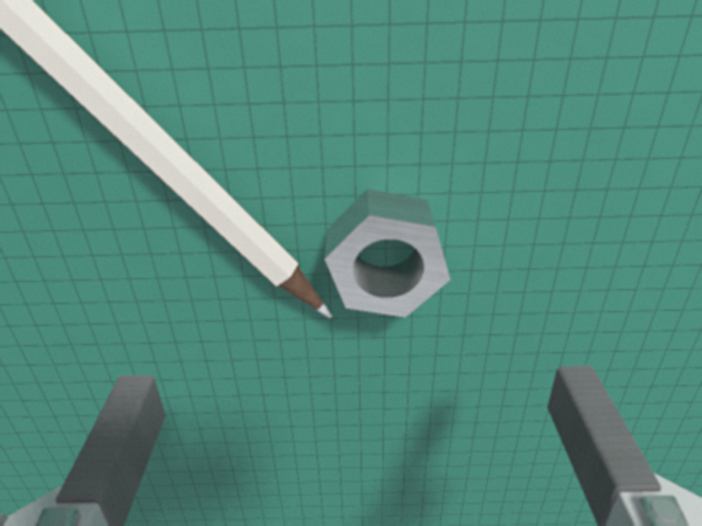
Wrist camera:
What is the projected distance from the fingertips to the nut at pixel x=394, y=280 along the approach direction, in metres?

0.039 m

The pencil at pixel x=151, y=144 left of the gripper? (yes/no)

yes

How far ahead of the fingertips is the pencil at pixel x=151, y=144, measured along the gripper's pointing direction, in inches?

1.4 in

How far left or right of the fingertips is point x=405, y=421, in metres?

0.021 m right

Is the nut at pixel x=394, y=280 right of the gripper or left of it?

right

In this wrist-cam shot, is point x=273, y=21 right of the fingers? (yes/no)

no

